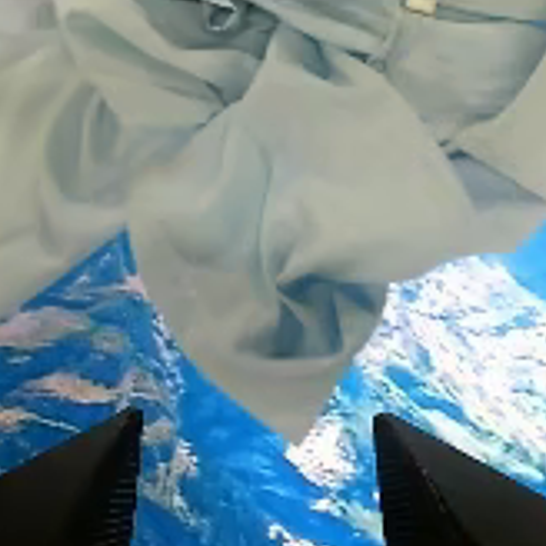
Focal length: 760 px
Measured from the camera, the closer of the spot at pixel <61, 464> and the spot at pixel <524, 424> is the spot at pixel <61, 464>.
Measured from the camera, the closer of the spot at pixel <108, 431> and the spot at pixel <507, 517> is the spot at pixel <507, 517>.
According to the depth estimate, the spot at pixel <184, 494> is 0.378 m from the camera.
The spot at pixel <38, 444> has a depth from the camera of 0.400 m.
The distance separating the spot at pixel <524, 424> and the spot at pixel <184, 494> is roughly 0.166 m.
